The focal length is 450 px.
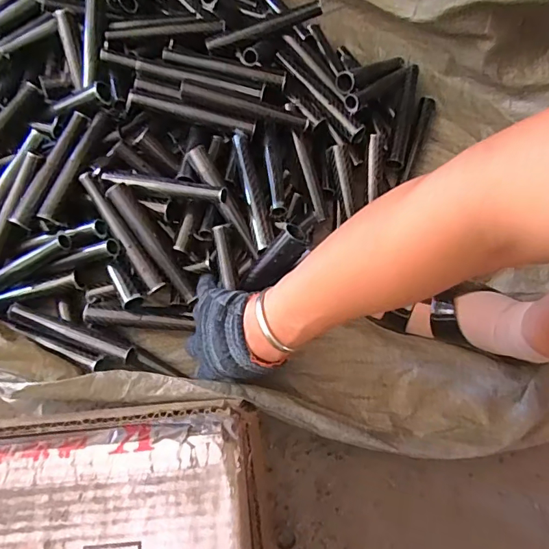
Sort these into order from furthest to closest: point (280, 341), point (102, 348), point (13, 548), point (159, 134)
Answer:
point (159, 134) > point (102, 348) > point (280, 341) > point (13, 548)

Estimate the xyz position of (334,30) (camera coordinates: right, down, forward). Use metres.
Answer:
(0.088, -0.357, 0.665)

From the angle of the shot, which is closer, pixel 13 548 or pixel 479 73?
pixel 13 548

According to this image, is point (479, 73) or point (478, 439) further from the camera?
point (479, 73)

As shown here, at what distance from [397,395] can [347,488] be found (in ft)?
0.391

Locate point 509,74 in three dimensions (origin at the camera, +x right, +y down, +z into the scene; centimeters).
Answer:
(30.6, -26.1, 59.4)

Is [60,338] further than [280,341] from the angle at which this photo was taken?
Yes

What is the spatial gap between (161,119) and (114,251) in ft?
0.571

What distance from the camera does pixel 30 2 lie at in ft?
1.798

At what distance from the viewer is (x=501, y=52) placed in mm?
570

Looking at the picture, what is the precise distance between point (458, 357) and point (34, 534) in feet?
1.533

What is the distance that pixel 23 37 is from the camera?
1.850ft

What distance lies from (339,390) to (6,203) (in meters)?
0.431

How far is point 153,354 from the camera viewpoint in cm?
54.0

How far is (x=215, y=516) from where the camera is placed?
0.769 ft

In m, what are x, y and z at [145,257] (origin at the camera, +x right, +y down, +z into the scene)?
(-0.141, -0.018, 0.499)

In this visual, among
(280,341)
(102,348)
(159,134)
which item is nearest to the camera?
(280,341)

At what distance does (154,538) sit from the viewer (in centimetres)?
23.2

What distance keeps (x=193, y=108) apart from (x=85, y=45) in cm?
15.4

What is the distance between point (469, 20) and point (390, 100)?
4.93 inches

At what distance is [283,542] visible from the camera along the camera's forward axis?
496 millimetres

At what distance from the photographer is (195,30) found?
22.24 inches

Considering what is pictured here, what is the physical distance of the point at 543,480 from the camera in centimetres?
52.0
